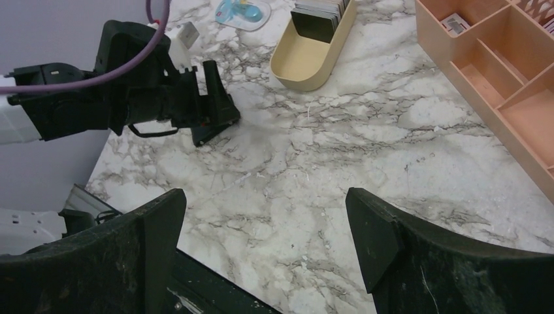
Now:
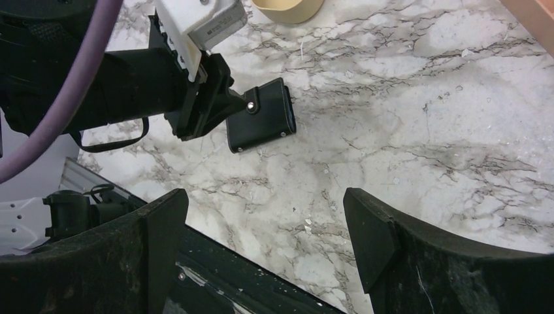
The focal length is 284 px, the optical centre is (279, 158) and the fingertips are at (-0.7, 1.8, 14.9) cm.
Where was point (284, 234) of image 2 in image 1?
[282, 268]
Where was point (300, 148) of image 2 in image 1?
[301, 193]
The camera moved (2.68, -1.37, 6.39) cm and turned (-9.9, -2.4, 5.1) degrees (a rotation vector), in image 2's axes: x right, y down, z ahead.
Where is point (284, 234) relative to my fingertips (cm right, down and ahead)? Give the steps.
In image 1: (282, 268)
Lens distortion: small
With the camera's turn undone = (282, 268) rotated by (9.9, 2.4, -5.1) degrees = (301, 214)
Disparity in y = 214 - 234 = -20 px
Pixels from centre = 214 - 158 = 56 px
Depth = (focal length · move down - pixels from centre · move ahead) / disparity = (284 · (-1.37) - 56 · 6.39) / (-20) = (-389.08 - 357.84) / (-20) = -746.92 / (-20) = 37.3 cm
Right of the camera = (x - centre x) · depth / focal length = (284 - 279) · 37.3 / 284 = 0.7 cm
Down from the camera = (y - centre y) · depth / focal length = (234 - 158) · 37.3 / 284 = 10.0 cm
From the fingertips = (right, down, depth) - fingertips = (0.7, 10.0, 37.3) - (-0.7, 1.8, 14.9) = (1.4, 8.2, 22.4) cm
Would the fingertips close on that exact spot? no
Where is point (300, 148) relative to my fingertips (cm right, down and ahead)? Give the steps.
In image 1: (301, 193)
Lens distortion: small
With the camera's turn undone = (301, 193) rotated by (9.9, 2.4, -5.1) degrees = (314, 141)
Disparity in x = 314 - 300 = 14 px
Pixels from centre = 314 - 279 = 35 px
Depth = (focal length · move right - pixels from centre · move ahead) / disparity = (284 · 2.68 - 35 · 6.39) / 14 = (761.12 - 223.65) / 14 = 537.47 / 14 = 38.4 cm
Right of the camera = (x - centre x) · depth / focal length = (300 - 279) · 38.4 / 284 = 2.8 cm
Down from the camera = (y - centre y) · depth / focal length = (148 - 158) · 38.4 / 284 = -1.4 cm
From the fingertips = (right, down, depth) - fingertips = (2.8, -1.4, 38.4) - (-0.7, 1.8, 14.9) = (3.5, -3.2, 23.5) cm
Would the fingertips close on that exact spot? no
